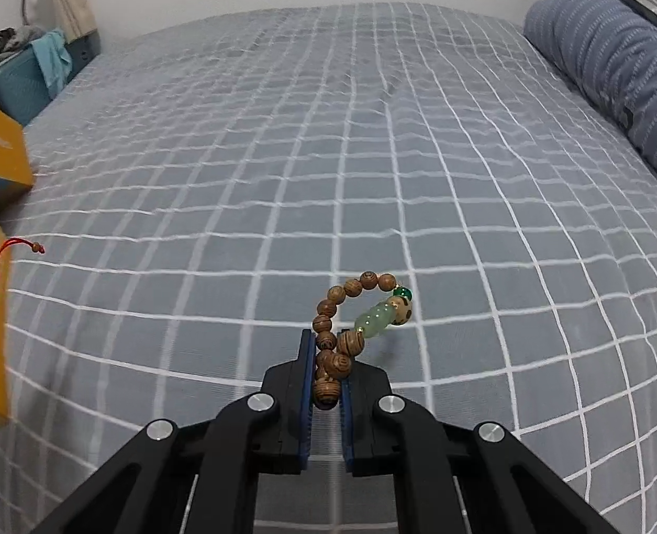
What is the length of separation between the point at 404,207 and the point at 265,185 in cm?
12.3

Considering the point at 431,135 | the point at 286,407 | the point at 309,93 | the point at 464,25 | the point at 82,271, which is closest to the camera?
the point at 286,407

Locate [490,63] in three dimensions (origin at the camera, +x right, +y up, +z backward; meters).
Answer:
(0.359, 0.449, -0.544)

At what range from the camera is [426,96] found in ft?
1.366

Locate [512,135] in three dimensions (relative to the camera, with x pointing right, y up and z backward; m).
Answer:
(0.235, 0.166, -0.338)

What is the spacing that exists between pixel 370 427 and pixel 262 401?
27 millimetres

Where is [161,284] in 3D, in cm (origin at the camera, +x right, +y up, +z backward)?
(-11.9, -1.2, -20.8)

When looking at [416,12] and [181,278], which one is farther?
[416,12]

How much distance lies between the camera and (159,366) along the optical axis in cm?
16.9

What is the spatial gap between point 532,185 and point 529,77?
1.520 feet

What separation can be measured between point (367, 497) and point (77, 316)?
23.3 cm

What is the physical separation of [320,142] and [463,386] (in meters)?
0.272

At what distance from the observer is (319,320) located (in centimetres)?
12.6

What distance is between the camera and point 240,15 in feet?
2.423

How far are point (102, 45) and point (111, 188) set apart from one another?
3.719 feet

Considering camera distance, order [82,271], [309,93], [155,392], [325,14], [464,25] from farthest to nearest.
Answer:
[325,14]
[464,25]
[309,93]
[82,271]
[155,392]

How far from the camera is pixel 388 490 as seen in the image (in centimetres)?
12.7

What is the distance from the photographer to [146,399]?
0.156 metres

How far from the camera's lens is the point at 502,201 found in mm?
250

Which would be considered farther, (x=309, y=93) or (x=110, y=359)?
(x=309, y=93)

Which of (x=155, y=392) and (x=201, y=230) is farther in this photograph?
(x=201, y=230)

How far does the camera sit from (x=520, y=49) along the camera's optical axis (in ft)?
1.901

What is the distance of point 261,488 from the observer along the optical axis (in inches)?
5.09
